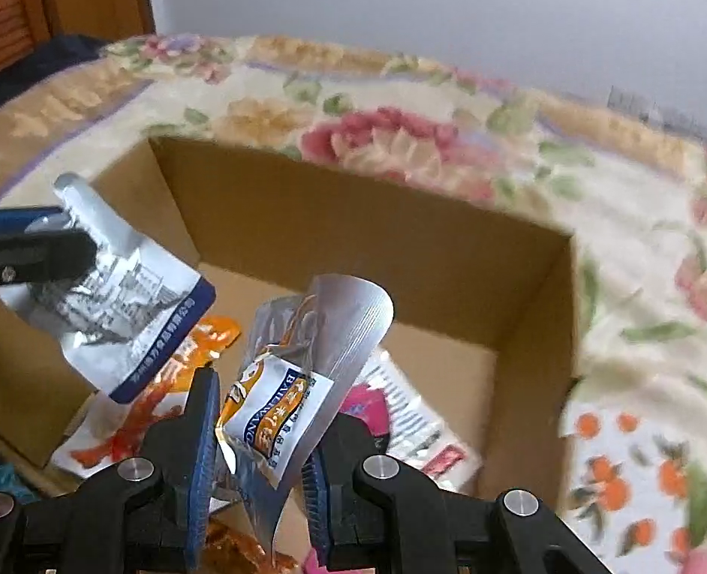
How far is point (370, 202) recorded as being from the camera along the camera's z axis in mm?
297

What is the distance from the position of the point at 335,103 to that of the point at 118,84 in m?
0.379

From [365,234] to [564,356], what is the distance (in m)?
0.157

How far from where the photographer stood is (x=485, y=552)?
2.77 inches

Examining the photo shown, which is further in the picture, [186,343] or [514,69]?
[514,69]

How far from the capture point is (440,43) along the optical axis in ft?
4.646

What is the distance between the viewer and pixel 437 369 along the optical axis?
337mm

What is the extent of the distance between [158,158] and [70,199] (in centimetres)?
18.3

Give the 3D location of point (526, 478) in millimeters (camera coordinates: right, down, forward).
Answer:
(88, 92, 201)

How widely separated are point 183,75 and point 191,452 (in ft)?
2.582

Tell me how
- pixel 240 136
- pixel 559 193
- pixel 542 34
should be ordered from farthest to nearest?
pixel 542 34
pixel 240 136
pixel 559 193

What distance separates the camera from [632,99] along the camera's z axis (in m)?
1.311

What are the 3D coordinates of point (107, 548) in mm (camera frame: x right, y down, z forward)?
(-36, 42, 56)

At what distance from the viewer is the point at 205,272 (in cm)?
38.3

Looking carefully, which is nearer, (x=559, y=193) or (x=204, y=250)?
(x=204, y=250)

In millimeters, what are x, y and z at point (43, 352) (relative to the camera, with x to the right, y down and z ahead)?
(-194, 45, 244)

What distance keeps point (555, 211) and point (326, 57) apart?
50.4 centimetres

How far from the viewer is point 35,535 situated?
0.056 m

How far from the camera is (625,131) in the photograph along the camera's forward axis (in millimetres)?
658

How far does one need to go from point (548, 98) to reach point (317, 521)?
808 mm

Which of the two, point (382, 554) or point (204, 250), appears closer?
point (382, 554)

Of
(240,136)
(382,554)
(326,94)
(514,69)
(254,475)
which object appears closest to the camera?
(382,554)

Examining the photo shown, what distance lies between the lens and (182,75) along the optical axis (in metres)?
0.709
